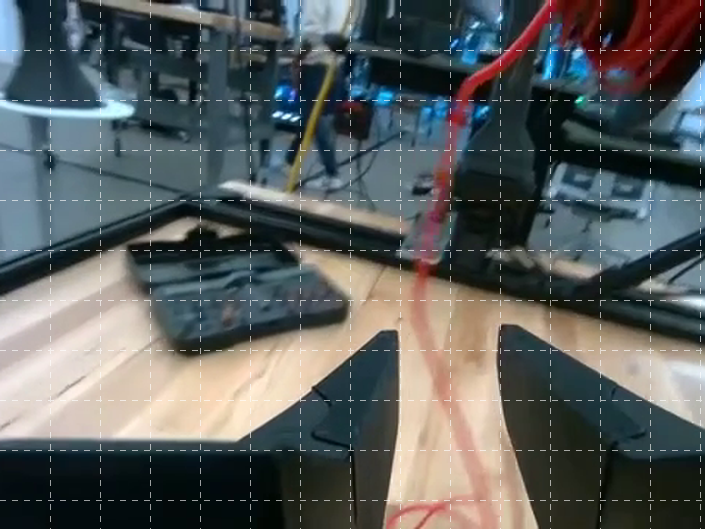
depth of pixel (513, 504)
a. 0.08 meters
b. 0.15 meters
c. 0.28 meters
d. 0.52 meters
c
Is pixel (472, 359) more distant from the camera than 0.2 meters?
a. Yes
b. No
a
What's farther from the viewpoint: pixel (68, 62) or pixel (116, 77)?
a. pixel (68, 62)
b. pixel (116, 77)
b
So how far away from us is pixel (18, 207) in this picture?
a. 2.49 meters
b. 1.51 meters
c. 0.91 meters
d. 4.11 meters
a
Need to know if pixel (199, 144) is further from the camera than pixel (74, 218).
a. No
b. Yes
b
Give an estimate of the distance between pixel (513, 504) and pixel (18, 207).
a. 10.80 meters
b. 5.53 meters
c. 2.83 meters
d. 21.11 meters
c
